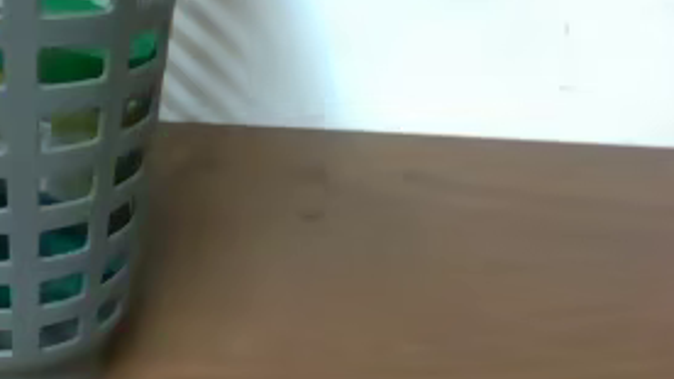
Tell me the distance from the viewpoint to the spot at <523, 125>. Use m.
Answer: Roughly 0.667 m
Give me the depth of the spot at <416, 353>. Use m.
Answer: Roughly 0.407 m
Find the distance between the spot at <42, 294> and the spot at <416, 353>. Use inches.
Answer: Roughly 7.7 in
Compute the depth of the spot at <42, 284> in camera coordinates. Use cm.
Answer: Roughly 28.8 cm
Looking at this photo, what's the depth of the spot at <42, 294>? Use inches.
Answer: Roughly 11.4 in
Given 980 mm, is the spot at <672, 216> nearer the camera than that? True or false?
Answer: True
